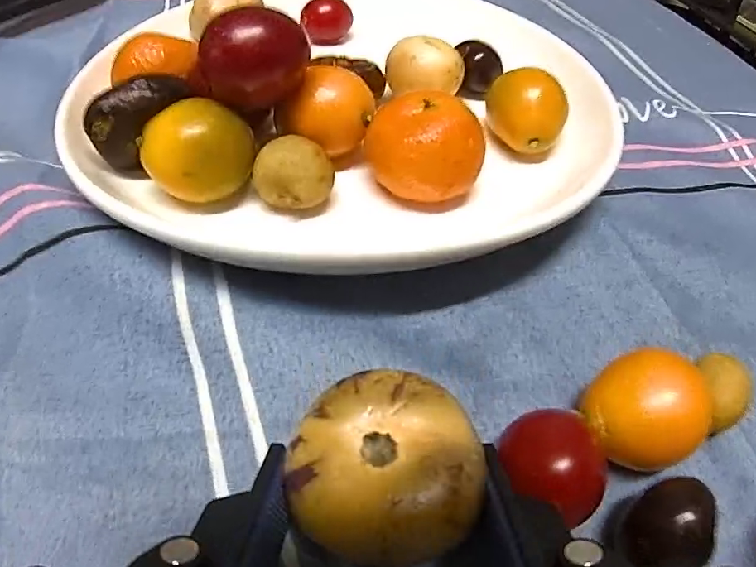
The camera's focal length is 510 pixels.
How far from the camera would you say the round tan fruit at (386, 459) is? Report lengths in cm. Approximately 9.9 cm
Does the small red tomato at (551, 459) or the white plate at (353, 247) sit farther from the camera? The white plate
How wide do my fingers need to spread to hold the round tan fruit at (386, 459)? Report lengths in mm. Approximately 42 mm
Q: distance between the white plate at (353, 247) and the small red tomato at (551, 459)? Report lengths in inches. Approximately 2.9 in
